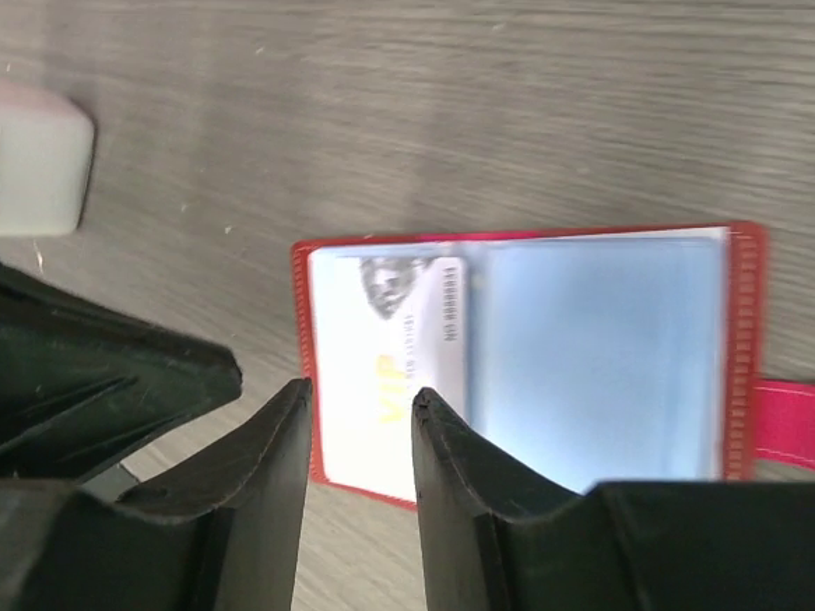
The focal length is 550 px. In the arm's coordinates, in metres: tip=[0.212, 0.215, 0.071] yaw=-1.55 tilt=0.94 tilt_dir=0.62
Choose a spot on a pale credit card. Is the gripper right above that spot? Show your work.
Pale credit card: pixel (393, 339)
Going straight down, the gripper lands at: (448, 364)
Gap right in the picture ≈ -0.023 m
Gap up in the picture ≈ 0.006 m
Picture right, in the arm's axes = (cos(yaw), sin(yaw)) = (cos(-1.55), sin(-1.55)) = (0.021, -1.000)
Picture up, in the arm's axes = (-sin(yaw), cos(yaw)) = (1.000, 0.021)
Move = gap right × picture right + gap up × picture up = -0.023 × (0.021, -1.000) + 0.006 × (1.000, 0.021) = (0.006, 0.023) m
Target = tip + move = (0.212, 0.215) + (0.006, 0.023) = (0.218, 0.238) m
Distance to move = √(0.006² + 0.023²) = 0.024 m
Lined up (within 0.02 m)? 0.024 ≥ 0.02, so no
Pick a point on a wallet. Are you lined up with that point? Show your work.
Wallet: pixel (596, 350)
Going straight down, the gripper lands at: (448, 364)
Gap right in the picture ≈ 0.048 m
Gap up in the picture ≈ 0.010 m
Picture right, in the arm's axes = (cos(yaw), sin(yaw)) = (cos(-1.55), sin(-1.55)) = (0.021, -1.000)
Picture up, in the arm's axes = (-sin(yaw), cos(yaw)) = (1.000, 0.021)
Move = gap right × picture right + gap up × picture up = 0.048 × (0.021, -1.000) + 0.010 × (1.000, 0.021) = (0.011, -0.048) m
Target = tip + move = (0.212, 0.215) + (0.011, -0.048) = (0.223, 0.167) m
Distance to move = √(0.011² + (-0.048)²) = 0.049 m
Lined up (within 0.02 m)? 0.049 ≥ 0.02, so no
